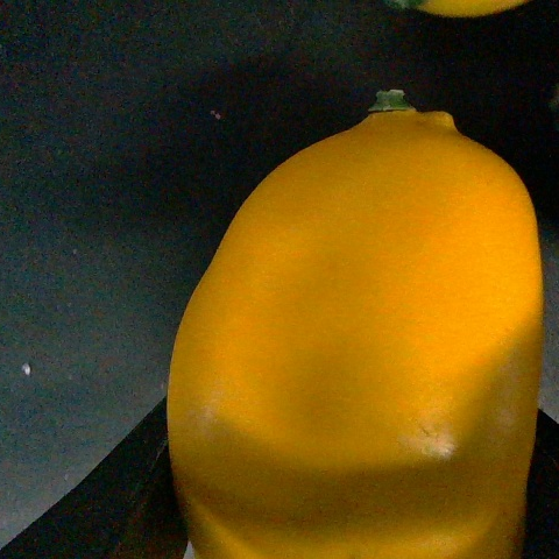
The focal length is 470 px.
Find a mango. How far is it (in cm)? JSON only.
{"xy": [362, 326], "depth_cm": 6.3}
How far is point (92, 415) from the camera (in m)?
0.130
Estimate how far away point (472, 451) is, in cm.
6.2
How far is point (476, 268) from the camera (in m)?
0.065
